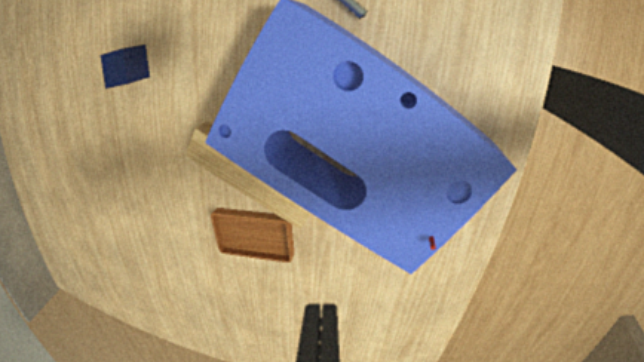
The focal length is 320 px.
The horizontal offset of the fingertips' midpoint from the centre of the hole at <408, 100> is 6 centimetres.
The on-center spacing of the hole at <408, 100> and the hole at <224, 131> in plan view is 14 centimetres.
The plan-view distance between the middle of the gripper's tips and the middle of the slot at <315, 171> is 3 centimetres.
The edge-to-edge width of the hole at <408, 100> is 1 centimetre.
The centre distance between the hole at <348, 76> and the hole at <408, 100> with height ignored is 4 centimetres.
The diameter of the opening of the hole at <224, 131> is 1 centimetre.
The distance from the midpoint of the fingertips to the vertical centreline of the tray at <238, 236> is 17 centimetres.
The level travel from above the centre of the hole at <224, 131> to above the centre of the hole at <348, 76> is 11 centimetres.
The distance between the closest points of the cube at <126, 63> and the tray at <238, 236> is 17 centimetres.
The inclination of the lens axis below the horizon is 62°.
